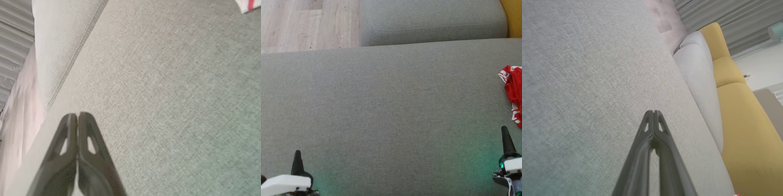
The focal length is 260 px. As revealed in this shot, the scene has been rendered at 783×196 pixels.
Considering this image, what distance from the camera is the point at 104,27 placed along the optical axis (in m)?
0.357

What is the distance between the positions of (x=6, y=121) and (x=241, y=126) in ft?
11.222

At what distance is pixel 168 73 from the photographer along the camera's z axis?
20.8 centimetres

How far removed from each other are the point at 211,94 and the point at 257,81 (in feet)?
0.086

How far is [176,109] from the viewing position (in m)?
0.190

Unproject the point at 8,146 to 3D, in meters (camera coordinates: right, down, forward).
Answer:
(-1.249, 0.508, 2.495)

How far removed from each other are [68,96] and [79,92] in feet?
0.138

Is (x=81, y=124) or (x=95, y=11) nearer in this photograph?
(x=81, y=124)

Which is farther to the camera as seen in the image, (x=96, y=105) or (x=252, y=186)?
(x=96, y=105)

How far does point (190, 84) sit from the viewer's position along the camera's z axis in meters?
0.188

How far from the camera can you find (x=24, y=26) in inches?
136.53

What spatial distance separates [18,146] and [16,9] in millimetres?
2088

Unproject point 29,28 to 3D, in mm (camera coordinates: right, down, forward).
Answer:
(-1419, -992, 3499)

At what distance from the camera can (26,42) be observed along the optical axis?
140.98 inches

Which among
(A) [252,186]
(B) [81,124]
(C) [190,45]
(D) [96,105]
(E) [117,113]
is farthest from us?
(D) [96,105]

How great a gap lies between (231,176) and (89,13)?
1.659 feet

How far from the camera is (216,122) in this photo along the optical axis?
16.5cm

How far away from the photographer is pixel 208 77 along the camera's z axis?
180 millimetres

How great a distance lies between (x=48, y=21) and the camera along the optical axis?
2.733 ft

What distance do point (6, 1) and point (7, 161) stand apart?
7.131 ft

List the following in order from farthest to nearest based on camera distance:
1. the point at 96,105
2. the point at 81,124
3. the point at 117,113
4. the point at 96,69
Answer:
the point at 96,69
the point at 96,105
the point at 117,113
the point at 81,124

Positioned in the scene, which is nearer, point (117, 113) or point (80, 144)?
point (80, 144)

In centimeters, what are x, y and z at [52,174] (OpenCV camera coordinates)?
(-2.2, 2.2, 7.0)
